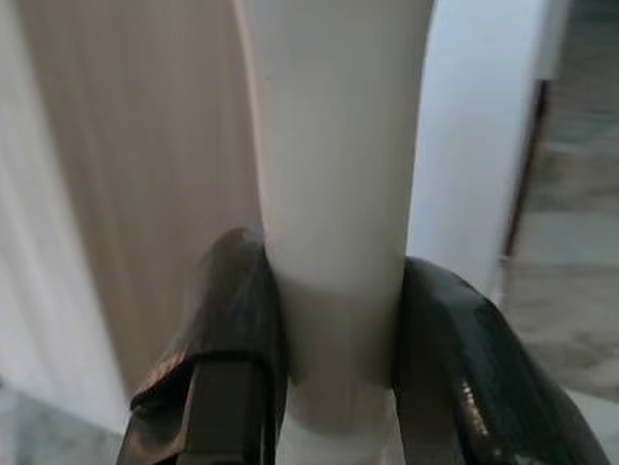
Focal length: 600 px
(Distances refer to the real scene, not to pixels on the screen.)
<question>The spot at pixel x=190, y=70 and the spot at pixel x=409, y=21: distance? Tell me briefly.</question>
<answer>85.0 cm or so.</answer>
<question>Which one's nearer, the spot at pixel x=292, y=227 or the spot at pixel x=190, y=70? Tell me briefly.</question>
<answer>The spot at pixel x=292, y=227 is the nearer one.</answer>
<question>Which is the closer of the two, the broom handle seen at x=330, y=113 or the spot at pixel x=527, y=3? Tell me briefly.</question>
<answer>The nearer one is the broom handle seen at x=330, y=113.</answer>
<question>Length of the straight line joining the broom handle seen at x=330, y=113 and the spot at pixel x=486, y=157? Tell me briefly.</question>
<answer>Just about 91.5 cm.</answer>
<question>Between the spot at pixel x=409, y=21 and the spot at pixel x=488, y=192, what's closest to the camera? Tell me briefly.</question>
<answer>The spot at pixel x=409, y=21 is closer to the camera.</answer>
<question>What is the depth value of the spot at pixel x=486, y=157? Tell me briefly.</question>
<answer>Somewhere near 93.7 cm.</answer>
